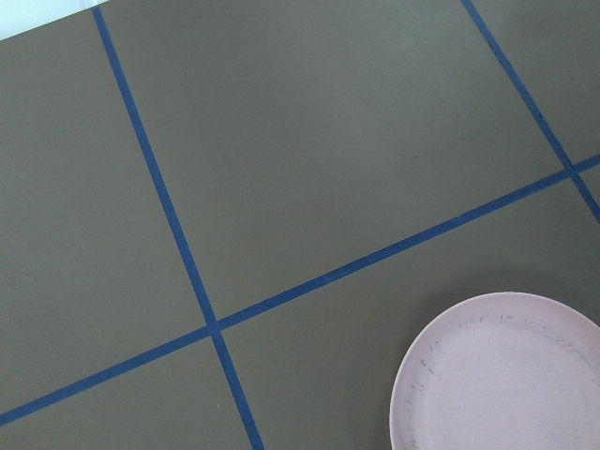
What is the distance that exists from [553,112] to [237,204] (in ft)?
1.16

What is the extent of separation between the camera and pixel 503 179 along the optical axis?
45.4 centimetres

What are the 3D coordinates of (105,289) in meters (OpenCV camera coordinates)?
(-0.191, 0.060, 0.426)

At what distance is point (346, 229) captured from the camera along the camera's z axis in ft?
1.45

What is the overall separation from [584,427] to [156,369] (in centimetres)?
39.6

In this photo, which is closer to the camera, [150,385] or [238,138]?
[150,385]

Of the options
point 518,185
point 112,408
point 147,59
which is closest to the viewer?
point 112,408

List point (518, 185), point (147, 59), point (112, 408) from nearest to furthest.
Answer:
point (112, 408) → point (518, 185) → point (147, 59)

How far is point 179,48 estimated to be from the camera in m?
0.49

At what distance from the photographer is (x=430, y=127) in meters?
0.47

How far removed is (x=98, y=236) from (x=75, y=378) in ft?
0.45

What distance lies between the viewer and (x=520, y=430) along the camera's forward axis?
393 mm

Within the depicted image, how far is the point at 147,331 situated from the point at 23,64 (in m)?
0.33

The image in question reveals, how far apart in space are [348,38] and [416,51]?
3.08 inches

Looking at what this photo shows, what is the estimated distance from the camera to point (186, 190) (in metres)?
0.45

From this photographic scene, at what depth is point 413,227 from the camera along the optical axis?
0.44 metres

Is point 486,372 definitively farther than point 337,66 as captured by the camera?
No

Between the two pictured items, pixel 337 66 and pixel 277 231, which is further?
pixel 337 66

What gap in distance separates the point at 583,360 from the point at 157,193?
44.2 cm

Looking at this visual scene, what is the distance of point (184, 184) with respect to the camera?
1.485 ft

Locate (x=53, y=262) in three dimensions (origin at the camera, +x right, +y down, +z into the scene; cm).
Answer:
(-24.5, 3.5, 43.2)

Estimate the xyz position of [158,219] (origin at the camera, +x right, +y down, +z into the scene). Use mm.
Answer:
(-144, -8, 443)

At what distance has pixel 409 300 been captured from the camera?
426 millimetres
